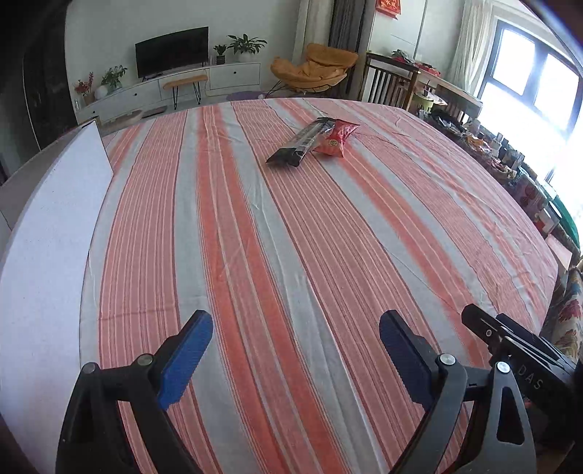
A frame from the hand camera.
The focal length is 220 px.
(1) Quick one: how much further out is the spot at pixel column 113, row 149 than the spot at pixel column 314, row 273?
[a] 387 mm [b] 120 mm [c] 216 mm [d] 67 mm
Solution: b
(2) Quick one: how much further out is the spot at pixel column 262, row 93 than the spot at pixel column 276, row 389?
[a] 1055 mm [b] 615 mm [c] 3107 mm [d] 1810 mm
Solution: d
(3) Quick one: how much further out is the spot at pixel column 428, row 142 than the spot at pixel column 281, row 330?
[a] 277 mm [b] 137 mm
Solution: a
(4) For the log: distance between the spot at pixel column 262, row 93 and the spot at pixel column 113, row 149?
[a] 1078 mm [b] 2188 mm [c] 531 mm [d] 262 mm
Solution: b
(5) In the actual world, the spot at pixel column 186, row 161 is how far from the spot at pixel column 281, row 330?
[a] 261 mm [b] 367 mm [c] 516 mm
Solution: a
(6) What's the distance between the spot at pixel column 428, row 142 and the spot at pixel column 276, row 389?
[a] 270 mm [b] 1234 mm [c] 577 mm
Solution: c
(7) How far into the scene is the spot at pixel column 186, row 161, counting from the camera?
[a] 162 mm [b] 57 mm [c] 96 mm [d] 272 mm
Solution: d
